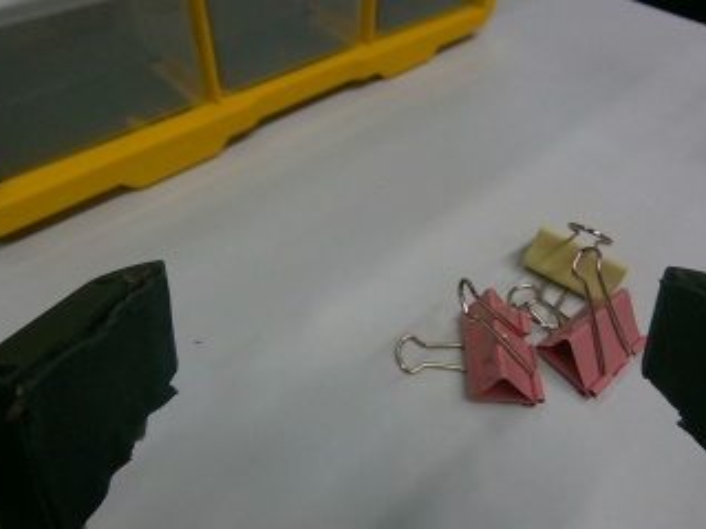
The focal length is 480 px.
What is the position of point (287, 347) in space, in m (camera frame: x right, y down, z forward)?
(-0.026, 0.034, 0.194)

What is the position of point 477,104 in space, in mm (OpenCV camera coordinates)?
(85, -109, 324)

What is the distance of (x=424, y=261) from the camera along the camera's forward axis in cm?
22.9

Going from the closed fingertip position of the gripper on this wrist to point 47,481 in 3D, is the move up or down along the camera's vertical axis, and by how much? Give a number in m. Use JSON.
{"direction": "down", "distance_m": 0.020}

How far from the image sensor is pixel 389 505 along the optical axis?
0.157 meters

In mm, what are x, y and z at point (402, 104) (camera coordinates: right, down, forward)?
(33, -107, 319)

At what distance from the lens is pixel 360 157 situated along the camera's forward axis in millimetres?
279

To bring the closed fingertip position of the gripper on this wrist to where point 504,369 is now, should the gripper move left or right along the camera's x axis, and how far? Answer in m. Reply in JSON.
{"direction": "right", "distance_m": 0.042}

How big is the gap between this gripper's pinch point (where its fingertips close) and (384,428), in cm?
8.2

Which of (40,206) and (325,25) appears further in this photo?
(325,25)

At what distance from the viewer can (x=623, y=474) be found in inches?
6.62

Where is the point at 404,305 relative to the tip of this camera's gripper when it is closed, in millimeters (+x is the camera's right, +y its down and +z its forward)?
(10, 12, 99)

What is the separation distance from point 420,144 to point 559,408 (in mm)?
173

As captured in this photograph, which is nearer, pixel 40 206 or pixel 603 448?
pixel 603 448

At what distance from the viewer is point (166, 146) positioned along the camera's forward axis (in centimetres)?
24.6

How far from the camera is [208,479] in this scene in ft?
0.524

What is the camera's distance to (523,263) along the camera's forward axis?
0.731 feet

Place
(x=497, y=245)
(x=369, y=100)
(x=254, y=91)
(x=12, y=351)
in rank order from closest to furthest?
(x=12, y=351) < (x=497, y=245) < (x=254, y=91) < (x=369, y=100)

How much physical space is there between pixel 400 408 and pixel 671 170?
237 mm

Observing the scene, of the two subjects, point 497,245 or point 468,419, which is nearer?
point 468,419

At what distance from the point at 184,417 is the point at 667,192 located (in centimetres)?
28.2

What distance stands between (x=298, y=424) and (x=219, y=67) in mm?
190

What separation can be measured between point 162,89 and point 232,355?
5.63 inches

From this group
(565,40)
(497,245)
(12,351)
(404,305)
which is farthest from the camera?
(565,40)

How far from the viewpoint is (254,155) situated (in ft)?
0.899

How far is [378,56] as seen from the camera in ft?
1.050

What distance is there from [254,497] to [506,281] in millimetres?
142
